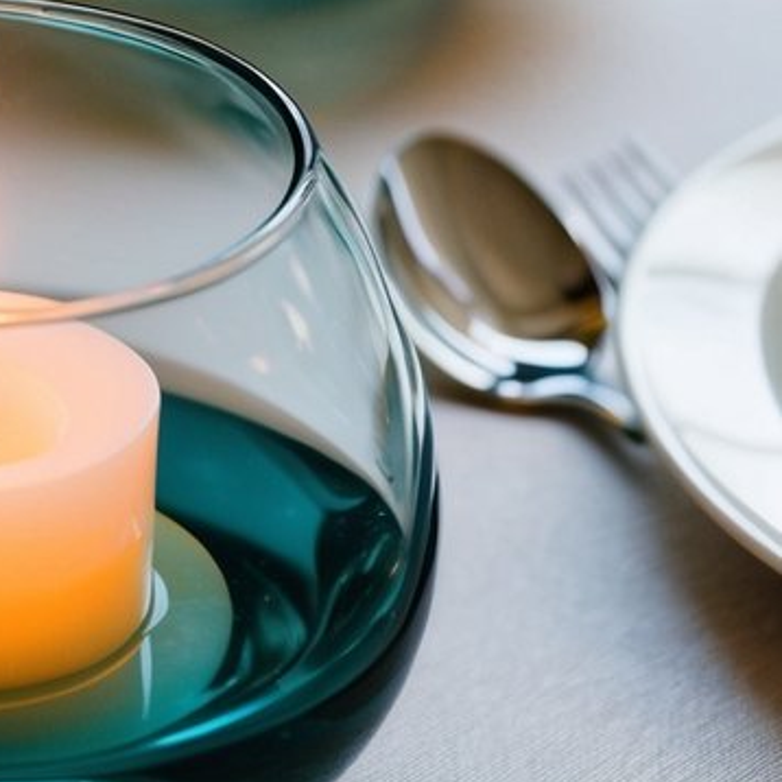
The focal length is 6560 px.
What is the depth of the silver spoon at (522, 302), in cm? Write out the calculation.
Edge pixels: (408, 139), (637, 437)
True size across the view ≈ 5.2 cm
Apparent size = sqrt((637 - 408)^2 + (437 - 139)^2) = 376 px
Distance = focal length * true size / apparent size = 6560 * 5.2 / 376 = 90.7 cm
